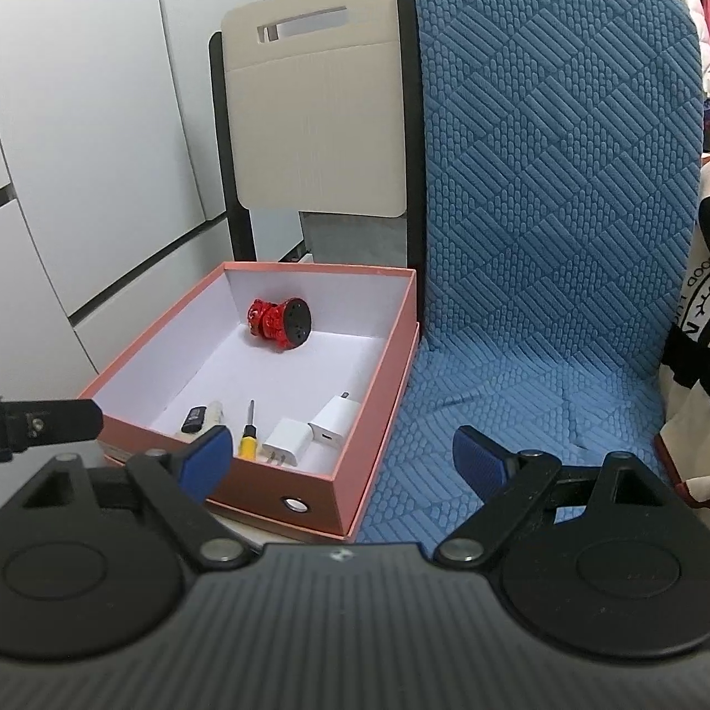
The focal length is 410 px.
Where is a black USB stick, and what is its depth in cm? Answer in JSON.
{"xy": [195, 419], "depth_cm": 46.0}
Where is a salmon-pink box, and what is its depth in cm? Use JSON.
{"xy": [276, 492], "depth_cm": 31.1}
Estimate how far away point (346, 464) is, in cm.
30.2
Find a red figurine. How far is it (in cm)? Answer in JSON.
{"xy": [279, 323], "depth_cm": 58.6}
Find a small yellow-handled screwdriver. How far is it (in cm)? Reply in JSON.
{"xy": [249, 432], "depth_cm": 46.8}
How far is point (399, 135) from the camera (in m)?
0.47
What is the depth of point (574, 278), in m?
0.46
